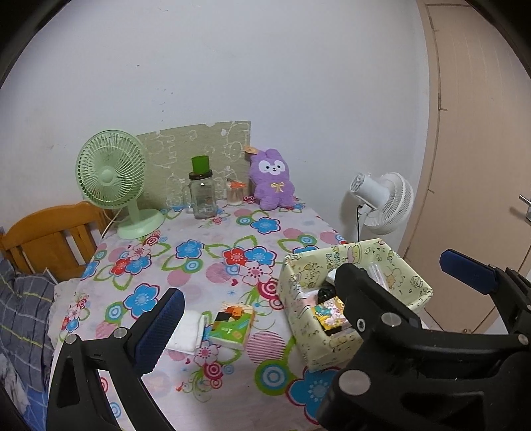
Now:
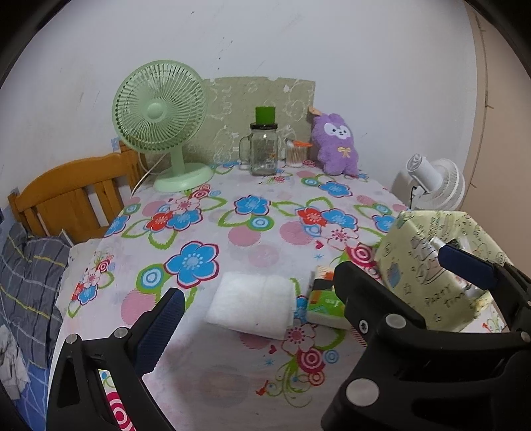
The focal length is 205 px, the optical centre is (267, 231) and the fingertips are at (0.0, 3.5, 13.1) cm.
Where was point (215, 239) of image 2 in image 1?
[158, 281]
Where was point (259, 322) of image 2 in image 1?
[177, 342]
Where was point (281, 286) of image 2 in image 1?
[194, 317]
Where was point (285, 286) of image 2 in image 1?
[196, 318]
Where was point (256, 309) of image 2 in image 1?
[175, 334]
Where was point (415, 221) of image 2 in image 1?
[304, 261]
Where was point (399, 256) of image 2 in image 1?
[285, 293]
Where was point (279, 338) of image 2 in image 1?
[192, 354]
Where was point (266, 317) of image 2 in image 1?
[182, 339]
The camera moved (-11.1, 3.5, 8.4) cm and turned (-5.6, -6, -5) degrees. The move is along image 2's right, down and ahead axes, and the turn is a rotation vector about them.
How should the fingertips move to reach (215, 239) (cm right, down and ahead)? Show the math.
In image 1: (158, 281)
Lens distortion: too large to triangulate
Depth ≈ 32.5 cm
Right of the camera ≈ -8.5 cm
Down from the camera ≈ 1.3 cm
From the fingertips = (right, down, depth) - fingertips = (-8.5, 1.3, 32.5) - (0.0, 3.5, 13.1) = (-8.5, -2.2, 19.4) cm
Between the fingers? no
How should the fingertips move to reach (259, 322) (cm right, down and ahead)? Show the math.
In image 1: (177, 342)
Lens distortion: too large to triangulate
Depth ≈ 19.3 cm
Right of the camera ≈ -0.8 cm
Down from the camera ≈ 9.2 cm
From the fingertips = (right, down, depth) - fingertips = (-0.8, 9.2, 19.3) - (0.0, 3.5, 13.1) = (-0.8, 5.7, 6.2) cm
Between the fingers? no
